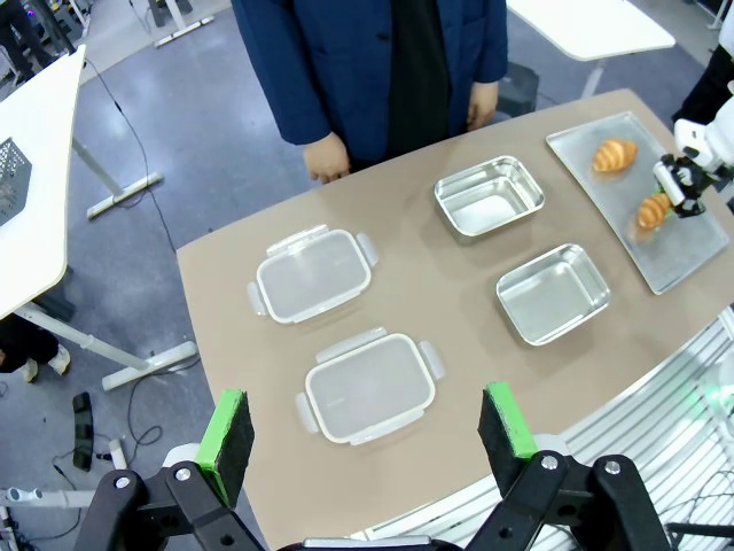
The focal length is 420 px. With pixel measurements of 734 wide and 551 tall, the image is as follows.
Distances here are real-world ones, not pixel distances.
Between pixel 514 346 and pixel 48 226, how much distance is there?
1099 mm

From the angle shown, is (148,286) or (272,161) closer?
(148,286)

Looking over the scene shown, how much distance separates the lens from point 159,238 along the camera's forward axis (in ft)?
6.035

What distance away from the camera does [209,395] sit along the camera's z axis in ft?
5.025

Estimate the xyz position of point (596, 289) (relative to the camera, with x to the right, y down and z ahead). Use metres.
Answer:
(0.394, 0.014, 0.639)

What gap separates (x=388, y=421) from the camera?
61.7cm

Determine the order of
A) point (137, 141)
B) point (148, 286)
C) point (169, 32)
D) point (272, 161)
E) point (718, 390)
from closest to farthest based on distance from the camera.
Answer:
1. point (718, 390)
2. point (148, 286)
3. point (272, 161)
4. point (137, 141)
5. point (169, 32)

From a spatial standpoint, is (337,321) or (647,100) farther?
(647,100)

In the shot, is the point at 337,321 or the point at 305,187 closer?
the point at 337,321

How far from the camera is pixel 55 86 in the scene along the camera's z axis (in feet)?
3.685

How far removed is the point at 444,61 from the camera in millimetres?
667

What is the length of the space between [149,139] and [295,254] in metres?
1.978

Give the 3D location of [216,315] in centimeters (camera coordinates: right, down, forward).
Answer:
(-26.8, 5.9, 70.8)

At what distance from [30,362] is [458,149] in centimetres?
217.0

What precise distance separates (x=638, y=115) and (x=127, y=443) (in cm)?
212.4

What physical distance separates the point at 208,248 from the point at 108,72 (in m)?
2.948

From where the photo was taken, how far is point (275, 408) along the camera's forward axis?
0.639 meters

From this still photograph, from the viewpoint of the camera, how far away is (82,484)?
4.545 feet

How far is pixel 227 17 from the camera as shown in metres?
2.653

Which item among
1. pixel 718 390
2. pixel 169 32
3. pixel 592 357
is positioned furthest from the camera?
pixel 169 32

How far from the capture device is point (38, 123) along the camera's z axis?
1.039 meters

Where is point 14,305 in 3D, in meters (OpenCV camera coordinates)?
(-0.860, 0.059, 0.753)

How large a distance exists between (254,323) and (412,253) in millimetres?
302
